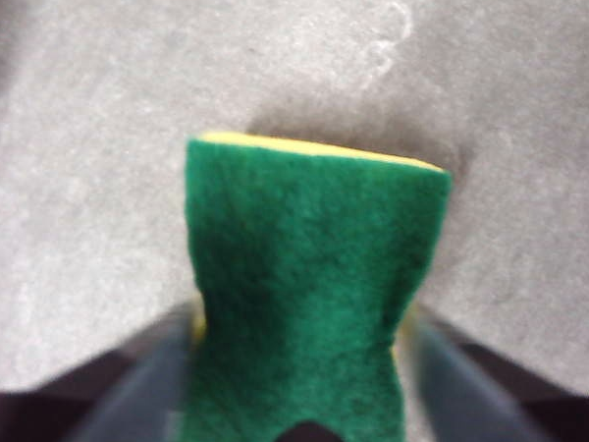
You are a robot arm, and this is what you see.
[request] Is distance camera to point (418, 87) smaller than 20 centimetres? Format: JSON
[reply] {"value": true}
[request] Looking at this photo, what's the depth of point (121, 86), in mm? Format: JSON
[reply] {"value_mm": 149}
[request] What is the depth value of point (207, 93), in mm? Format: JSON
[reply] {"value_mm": 146}
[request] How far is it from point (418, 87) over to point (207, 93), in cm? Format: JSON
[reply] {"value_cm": 6.8}
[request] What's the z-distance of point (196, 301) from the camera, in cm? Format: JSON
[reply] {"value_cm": 12.6}
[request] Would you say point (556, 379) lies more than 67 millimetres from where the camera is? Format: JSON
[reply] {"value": true}
